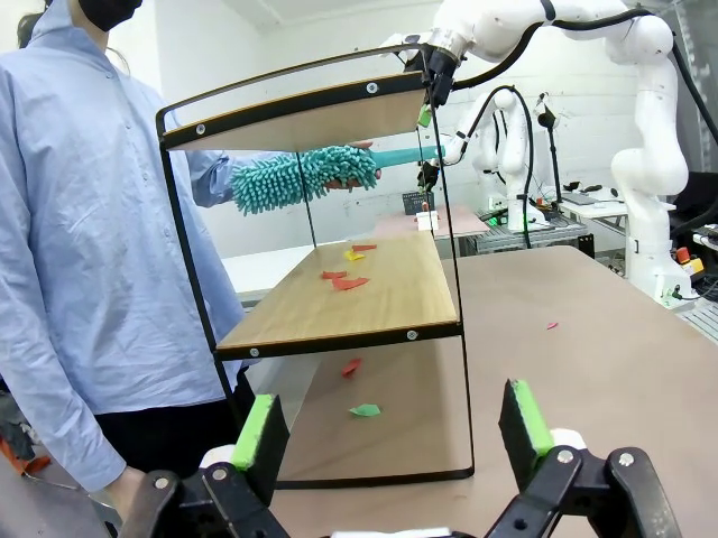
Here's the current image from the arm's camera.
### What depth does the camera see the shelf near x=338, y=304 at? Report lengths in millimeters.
379

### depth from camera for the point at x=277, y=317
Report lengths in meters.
0.366

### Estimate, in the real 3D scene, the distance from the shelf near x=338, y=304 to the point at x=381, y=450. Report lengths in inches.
6.5

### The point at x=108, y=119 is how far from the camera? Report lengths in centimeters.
40.8

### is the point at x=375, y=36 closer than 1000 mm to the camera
no

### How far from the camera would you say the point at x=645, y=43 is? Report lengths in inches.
24.4

